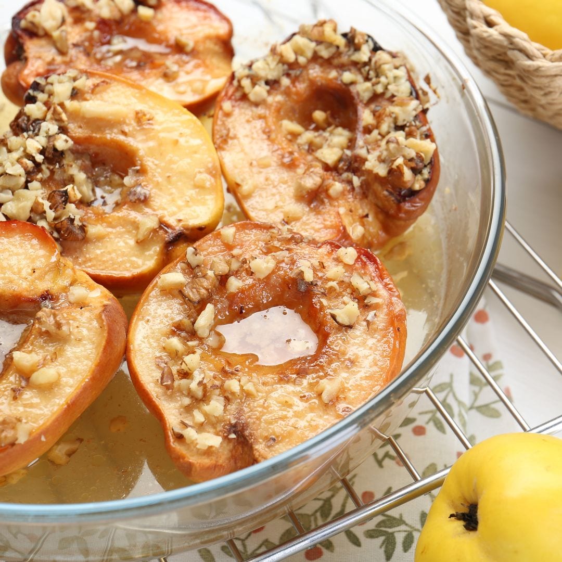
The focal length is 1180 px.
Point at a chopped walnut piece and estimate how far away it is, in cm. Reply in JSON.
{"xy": [63, 451], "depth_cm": 33.2}
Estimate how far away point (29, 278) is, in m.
0.326
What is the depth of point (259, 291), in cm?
33.8
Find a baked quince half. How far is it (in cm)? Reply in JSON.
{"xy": [241, 384], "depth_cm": 31.8}
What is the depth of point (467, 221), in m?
0.375
